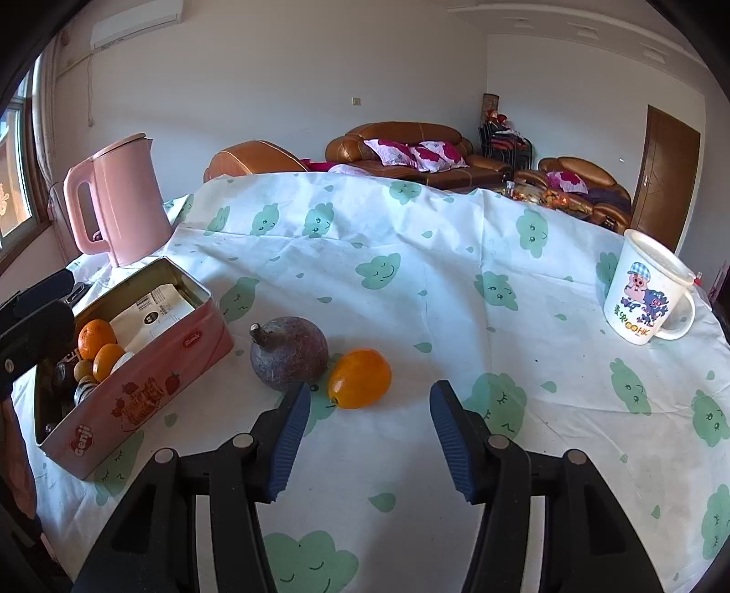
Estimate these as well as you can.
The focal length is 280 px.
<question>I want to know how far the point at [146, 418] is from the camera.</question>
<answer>Approximately 14.8 centimetres.</answer>
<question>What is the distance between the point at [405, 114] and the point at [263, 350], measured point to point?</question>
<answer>Approximately 348.1 centimetres.</answer>
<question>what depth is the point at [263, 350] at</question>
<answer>Approximately 15.4 centimetres.</answer>
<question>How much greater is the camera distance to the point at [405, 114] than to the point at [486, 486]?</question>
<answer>Approximately 259.8 centimetres.</answer>
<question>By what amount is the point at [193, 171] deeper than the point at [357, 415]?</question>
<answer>Approximately 159.8 centimetres.</answer>
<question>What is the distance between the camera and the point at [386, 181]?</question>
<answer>Approximately 35.7 centimetres.</answer>
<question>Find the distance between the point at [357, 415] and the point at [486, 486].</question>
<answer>Approximately 11.3 centimetres.</answer>
